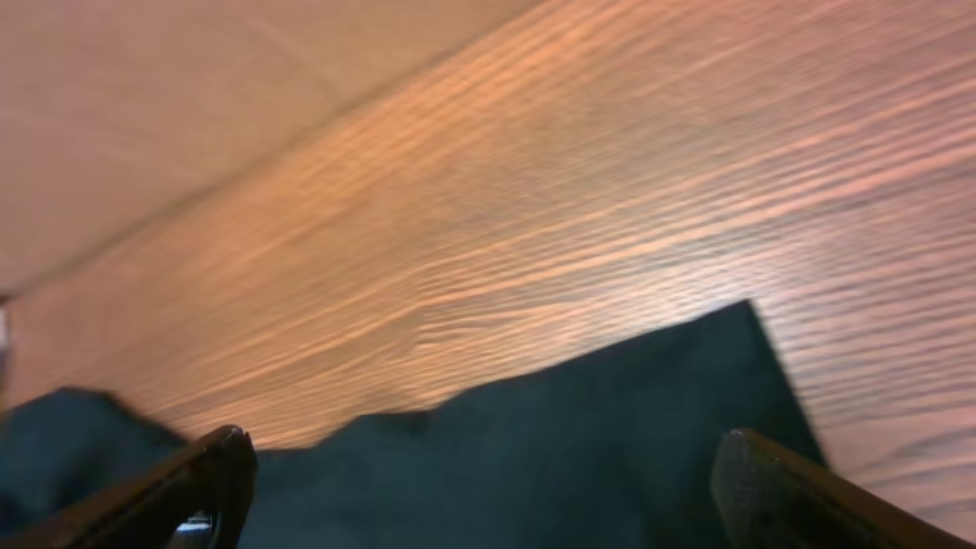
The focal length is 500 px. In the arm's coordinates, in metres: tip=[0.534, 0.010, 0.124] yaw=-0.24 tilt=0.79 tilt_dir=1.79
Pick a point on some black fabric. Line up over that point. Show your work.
Black fabric: at (557, 459)
Where the gripper would land: (612, 427)
Gap right in the image ~ -0.024 m
Gap up in the image ~ -0.014 m
Image right, in the arm's axes = (cos(yaw), sin(yaw)) = (cos(-0.24), sin(-0.24)) = (0.971, -0.238)
Image up, in the arm's axes = (-sin(yaw), cos(yaw)) = (0.238, 0.971)
Move = gap right * image right + gap up * image up = -0.024 * (0.971, -0.238) + (-0.014) * (0.238, 0.971) = (-0.027, -0.008) m
New position = tip + move = (0.534, 0.010) + (-0.027, -0.008) = (0.507, 0.002) m
Distance to move = sqrt((-0.027)**2 + (-0.008)**2) = 0.028 m
Already lined up (within 0.02 m)? 0.028 >= 0.02, so no
